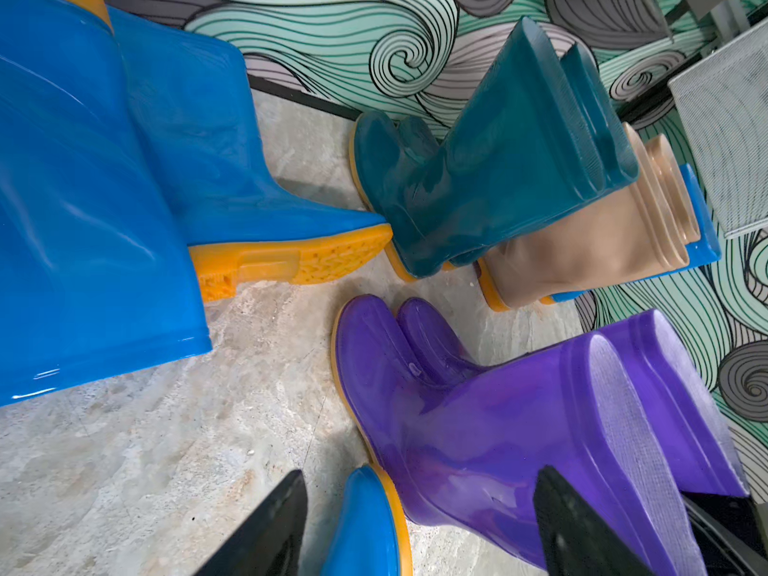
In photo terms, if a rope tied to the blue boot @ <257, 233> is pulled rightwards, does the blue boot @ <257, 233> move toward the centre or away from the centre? toward the centre
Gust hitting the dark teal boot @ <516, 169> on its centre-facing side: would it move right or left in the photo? right
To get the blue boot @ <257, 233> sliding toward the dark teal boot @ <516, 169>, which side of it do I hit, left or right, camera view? left
